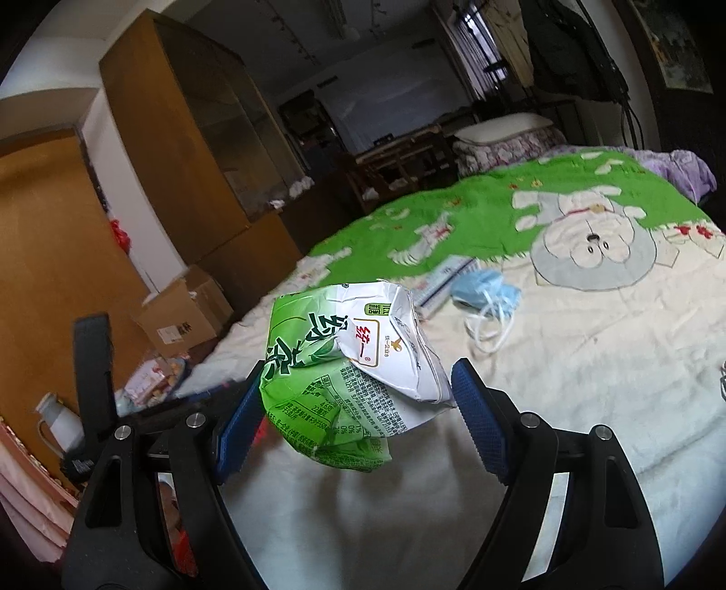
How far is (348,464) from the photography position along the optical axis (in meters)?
0.097

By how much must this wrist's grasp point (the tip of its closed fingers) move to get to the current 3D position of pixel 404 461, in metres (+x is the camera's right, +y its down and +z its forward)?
(0.028, 0.086, 0.042)

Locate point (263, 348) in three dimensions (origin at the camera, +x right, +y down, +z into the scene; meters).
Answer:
(-0.160, 0.093, 0.421)

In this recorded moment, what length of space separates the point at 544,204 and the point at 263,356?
511 mm

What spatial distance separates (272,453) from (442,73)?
4357mm

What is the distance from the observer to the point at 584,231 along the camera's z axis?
0.892ft

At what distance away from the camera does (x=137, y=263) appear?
1077mm

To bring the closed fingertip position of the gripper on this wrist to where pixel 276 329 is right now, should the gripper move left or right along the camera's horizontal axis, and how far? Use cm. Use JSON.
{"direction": "left", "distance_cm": 3.6}

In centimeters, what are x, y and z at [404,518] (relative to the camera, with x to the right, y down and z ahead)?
(2.6, 14.4, 13.2)

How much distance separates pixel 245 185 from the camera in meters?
1.072

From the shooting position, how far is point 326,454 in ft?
0.300

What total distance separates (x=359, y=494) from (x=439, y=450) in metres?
0.065

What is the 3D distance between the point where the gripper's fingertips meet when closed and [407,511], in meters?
0.108

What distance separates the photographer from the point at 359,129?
11.306ft

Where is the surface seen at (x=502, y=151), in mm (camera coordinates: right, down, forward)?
(908, -904, 1504)

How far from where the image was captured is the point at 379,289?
0.368 feet

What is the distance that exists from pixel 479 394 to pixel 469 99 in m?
4.256

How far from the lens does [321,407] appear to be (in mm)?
90

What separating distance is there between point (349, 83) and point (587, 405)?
4.285 metres

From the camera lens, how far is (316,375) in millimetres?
92

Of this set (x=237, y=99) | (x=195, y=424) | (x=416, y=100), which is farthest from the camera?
(x=416, y=100)

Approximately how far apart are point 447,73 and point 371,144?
5.205ft

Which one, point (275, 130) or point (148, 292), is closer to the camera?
point (148, 292)

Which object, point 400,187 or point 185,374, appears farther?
point 400,187

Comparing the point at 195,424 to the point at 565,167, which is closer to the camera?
the point at 195,424

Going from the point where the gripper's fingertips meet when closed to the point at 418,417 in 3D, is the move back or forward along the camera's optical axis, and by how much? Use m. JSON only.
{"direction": "back", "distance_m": 0.034}

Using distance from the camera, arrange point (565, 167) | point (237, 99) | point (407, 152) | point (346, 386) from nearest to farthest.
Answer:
point (346, 386) → point (565, 167) → point (237, 99) → point (407, 152)
